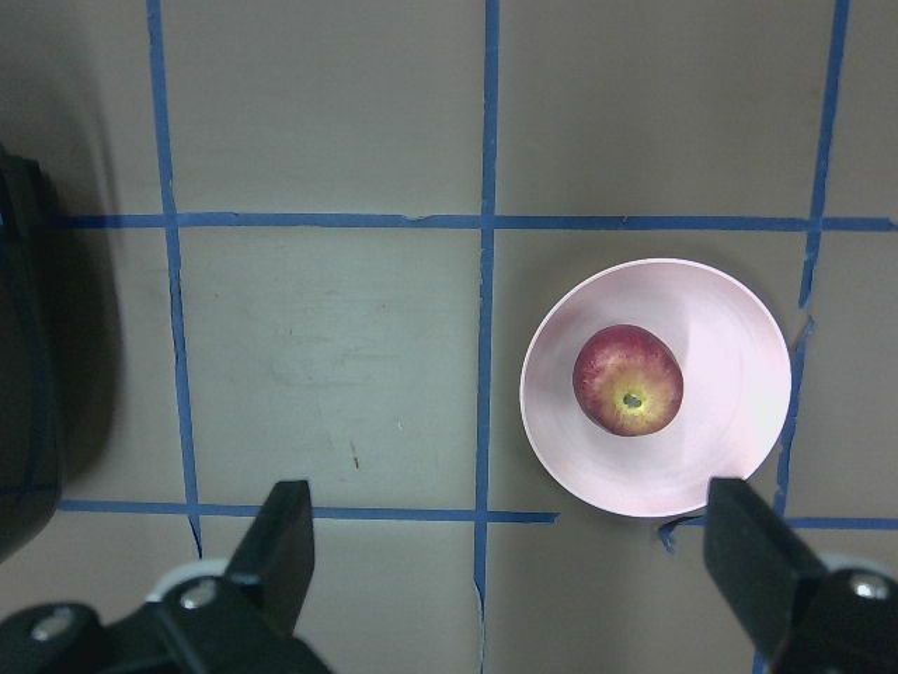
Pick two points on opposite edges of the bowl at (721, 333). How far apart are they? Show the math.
Real size ≈ 19.6 cm
Edge pixels: (541, 460), (769, 312)
Apparent size = √((769 − 541)² + (460 − 312)²) = 272 px
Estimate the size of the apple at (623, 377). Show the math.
Real size ≈ 7.7 cm
Edge pixels: (587, 341), (669, 422)
Apparent size = √((669 − 587)² + (422 − 341)²) = 115 px
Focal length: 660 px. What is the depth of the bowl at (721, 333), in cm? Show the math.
Distance = focal length × real size / apparent size = 660 × 19.6 / 272 = 47.6 cm
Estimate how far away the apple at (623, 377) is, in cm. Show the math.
Distance = focal length × real size / apparent size = 660 × 7.7 / 115 = 44.2 cm
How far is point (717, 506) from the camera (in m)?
0.14
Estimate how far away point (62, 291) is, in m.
0.51
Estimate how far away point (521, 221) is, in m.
0.49
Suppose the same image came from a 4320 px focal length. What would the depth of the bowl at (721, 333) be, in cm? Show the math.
Distance = focal length × real size / apparent size = 4320 × 19.6 / 272 = 311.3 cm
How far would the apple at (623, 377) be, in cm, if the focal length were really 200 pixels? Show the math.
Distance = focal length × real size / apparent size = 200 × 7.7 / 115 = 13.4 cm
